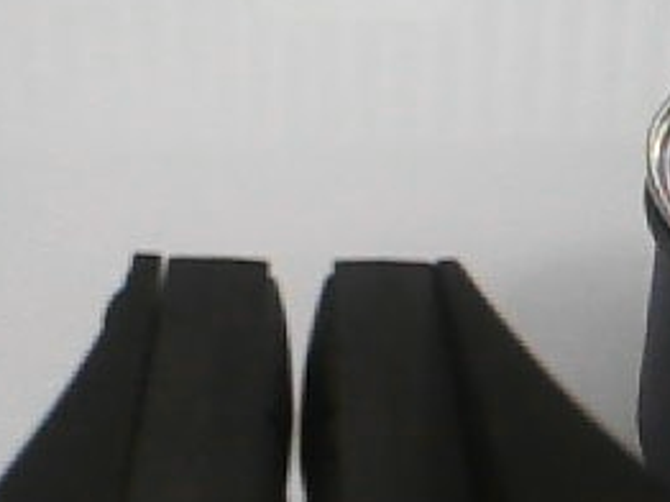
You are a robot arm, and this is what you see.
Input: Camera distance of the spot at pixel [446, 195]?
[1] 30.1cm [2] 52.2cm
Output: [2] 52.2cm
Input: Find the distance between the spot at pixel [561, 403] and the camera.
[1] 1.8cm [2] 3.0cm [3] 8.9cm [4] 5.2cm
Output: [3] 8.9cm
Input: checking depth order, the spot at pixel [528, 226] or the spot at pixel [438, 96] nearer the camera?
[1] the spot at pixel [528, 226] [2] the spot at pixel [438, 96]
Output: [1] the spot at pixel [528, 226]
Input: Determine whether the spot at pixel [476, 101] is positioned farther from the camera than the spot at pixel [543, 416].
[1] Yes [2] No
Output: [1] Yes
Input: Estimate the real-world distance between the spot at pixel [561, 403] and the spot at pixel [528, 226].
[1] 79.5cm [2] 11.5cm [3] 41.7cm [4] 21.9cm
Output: [3] 41.7cm
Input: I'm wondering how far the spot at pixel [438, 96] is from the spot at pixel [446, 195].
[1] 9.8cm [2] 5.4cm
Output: [1] 9.8cm
